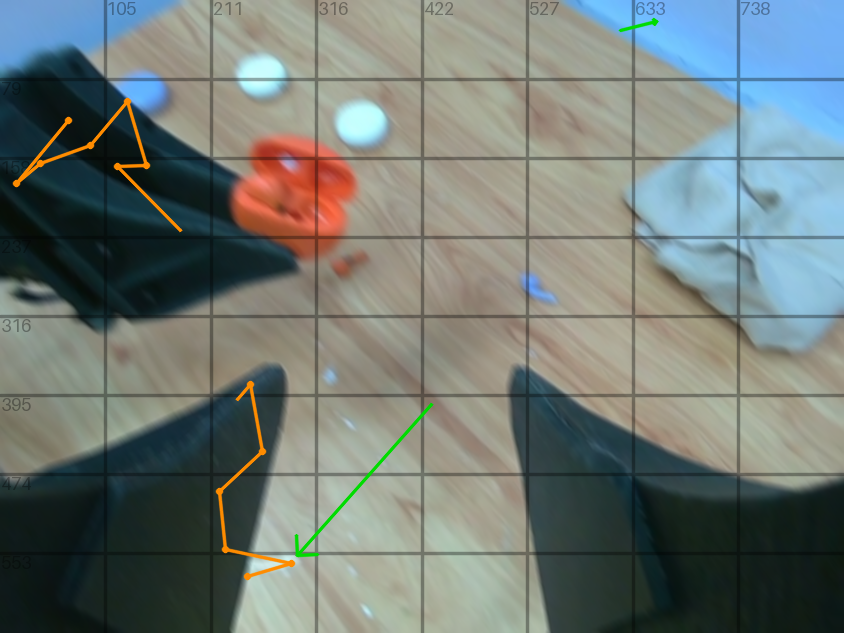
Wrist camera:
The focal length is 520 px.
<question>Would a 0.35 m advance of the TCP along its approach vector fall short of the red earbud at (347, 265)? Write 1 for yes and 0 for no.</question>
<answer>0</answer>
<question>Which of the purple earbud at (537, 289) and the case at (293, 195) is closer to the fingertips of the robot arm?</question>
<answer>case</answer>
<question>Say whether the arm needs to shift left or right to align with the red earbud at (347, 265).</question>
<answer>left</answer>
